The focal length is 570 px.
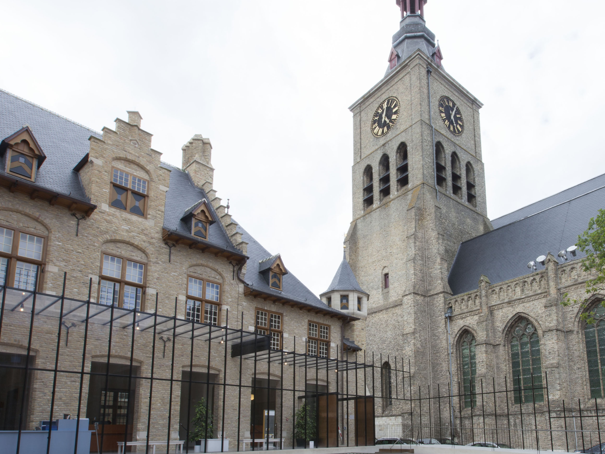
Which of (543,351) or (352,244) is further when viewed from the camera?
(352,244)

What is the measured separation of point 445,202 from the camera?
41.3m

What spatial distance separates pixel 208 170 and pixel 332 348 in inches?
400

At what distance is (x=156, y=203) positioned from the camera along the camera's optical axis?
21.2 metres

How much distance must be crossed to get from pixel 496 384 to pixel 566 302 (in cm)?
1782

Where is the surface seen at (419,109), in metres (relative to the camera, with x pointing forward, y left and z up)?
(43.06, -9.06, 9.09)

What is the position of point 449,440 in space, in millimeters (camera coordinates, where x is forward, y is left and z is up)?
(32242, -8486, -12333)

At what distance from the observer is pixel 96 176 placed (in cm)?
1955

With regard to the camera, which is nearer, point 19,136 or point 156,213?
point 19,136

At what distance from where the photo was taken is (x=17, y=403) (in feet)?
65.0

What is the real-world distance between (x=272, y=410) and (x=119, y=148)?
12103 mm

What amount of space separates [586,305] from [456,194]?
17580 millimetres

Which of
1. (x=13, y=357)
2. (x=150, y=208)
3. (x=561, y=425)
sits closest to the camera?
(x=13, y=357)

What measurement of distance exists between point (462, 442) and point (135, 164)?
2385cm

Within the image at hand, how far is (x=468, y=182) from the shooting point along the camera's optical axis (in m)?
45.4

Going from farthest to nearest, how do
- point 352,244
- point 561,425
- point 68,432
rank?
point 352,244
point 561,425
point 68,432

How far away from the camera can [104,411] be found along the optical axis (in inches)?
808

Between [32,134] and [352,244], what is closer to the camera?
[32,134]

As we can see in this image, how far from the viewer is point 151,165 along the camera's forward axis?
21481 mm

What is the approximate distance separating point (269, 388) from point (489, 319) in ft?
60.1

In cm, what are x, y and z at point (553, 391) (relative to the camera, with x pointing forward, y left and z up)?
(2836, -1300, -850)

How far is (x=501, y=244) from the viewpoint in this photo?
37084mm

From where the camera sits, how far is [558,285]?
29.9 metres
